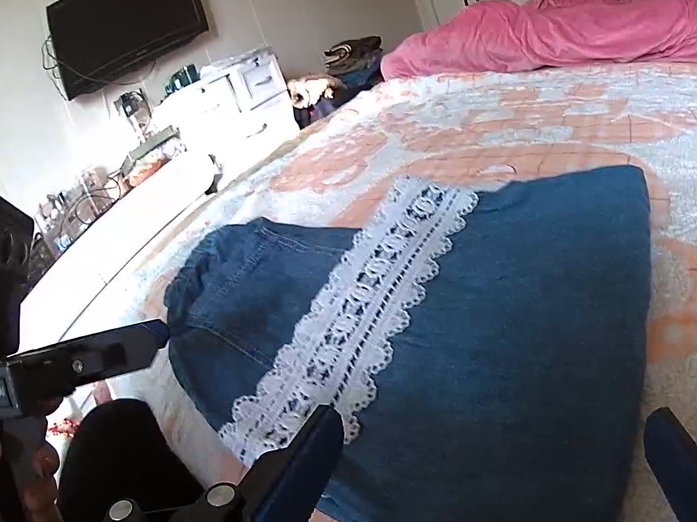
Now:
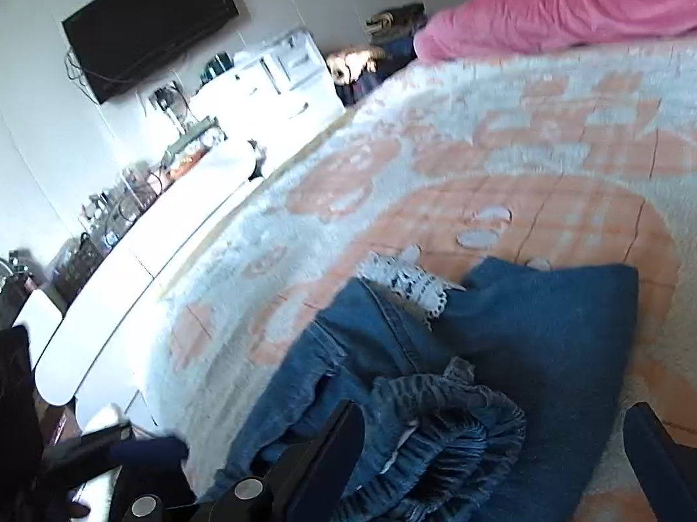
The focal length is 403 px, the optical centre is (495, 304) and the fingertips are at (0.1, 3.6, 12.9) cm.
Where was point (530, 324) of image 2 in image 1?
[560, 205]
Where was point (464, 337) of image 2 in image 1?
[496, 224]
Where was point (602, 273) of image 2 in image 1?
[616, 169]
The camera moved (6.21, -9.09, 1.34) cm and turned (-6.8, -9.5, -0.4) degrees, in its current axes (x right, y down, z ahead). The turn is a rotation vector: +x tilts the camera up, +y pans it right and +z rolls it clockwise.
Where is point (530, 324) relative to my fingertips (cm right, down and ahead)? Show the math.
Same point in image 1: (560, 205)
Lens distortion: small
Without the rotation = (560, 205) rotated by (6.8, 9.5, 0.4) degrees = (636, 148)
Disparity in y = 148 - 324 = -176 px
Pixels from centre = 148 - 304 = -156 px
Depth = (focal length × move down - pixels from centre × move ahead) / disparity = (403 × (-9.09) - (-156) × 1.34) / (-176) = (-3663.27 - (-209.04)) / (-176) = -3454.23 / (-176) = 19.6 cm
Right of the camera = (x - centre x) × depth / focal length = (530 - 495) × 19.6 / 403 = 1.7 cm
Down from the camera = (y - centre y) × depth / focal length = (324 - 304) × 19.6 / 403 = 1.0 cm
Offset = (right, down, depth) - fingertips = (1.7, 1.0, 19.6) - (0.1, 3.6, 12.9) = (1.6, -2.6, 6.7) cm
Would the fingertips close on that exact spot? no
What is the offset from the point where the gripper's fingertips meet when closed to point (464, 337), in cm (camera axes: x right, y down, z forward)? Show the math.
Same point in image 1: (496, 224)
Lens distortion: small
Without the rotation = (496, 224) rotated by (6.8, 9.5, 0.4) degrees = (565, 171)
Disparity in y = 171 - 337 = -166 px
Pixels from centre = 171 - 304 = -133 px
Depth = (focal length × move down - pixels from centre × move ahead) / disparity = (403 × (-9.09) - (-133) × 1.34) / (-166) = (-3663.27 - (-178.22)) / (-166) = -3485.05 / (-166) = 21.0 cm
Right of the camera = (x - centre x) × depth / focal length = (464 - 495) × 21.0 / 403 = -1.6 cm
Down from the camera = (y - centre y) × depth / focal length = (337 - 304) × 21.0 / 403 = 1.7 cm
Offset = (right, down, depth) - fingertips = (-1.6, 1.7, 21.0) - (0.1, 3.6, 12.9) = (-1.7, -1.9, 8.1) cm
Would the fingertips close on that exact spot? no
